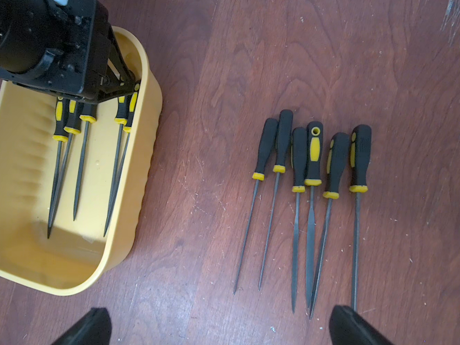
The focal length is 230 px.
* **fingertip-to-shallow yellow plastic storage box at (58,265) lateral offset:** 18.0 cm left
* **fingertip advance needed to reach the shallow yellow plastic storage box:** 12.9 cm
